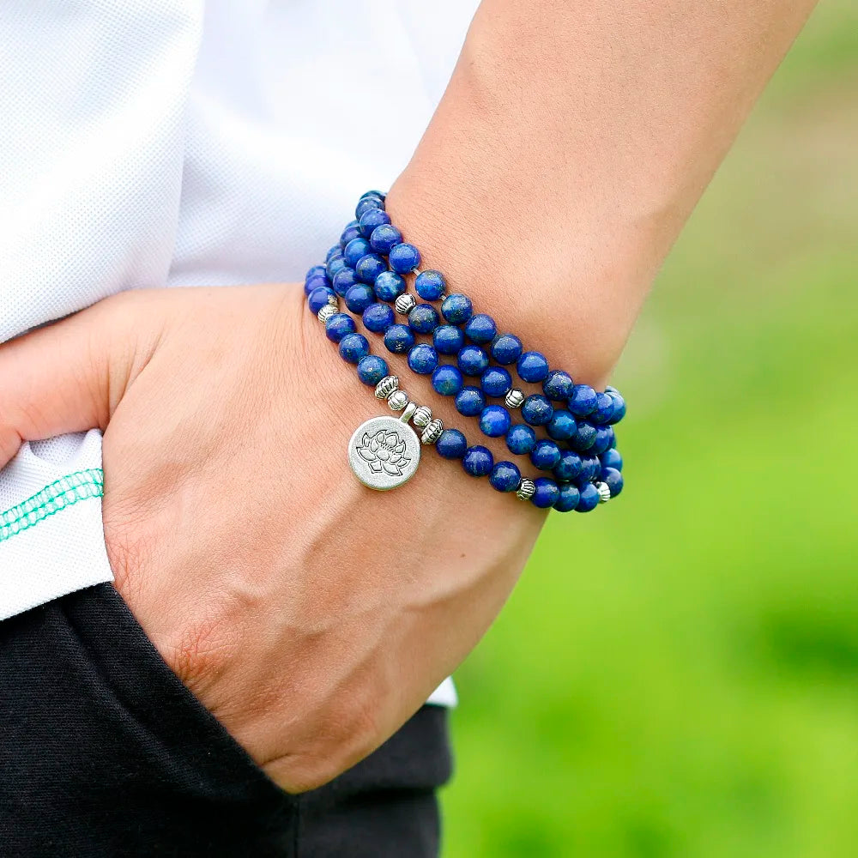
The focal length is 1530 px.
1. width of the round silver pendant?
15 mm.
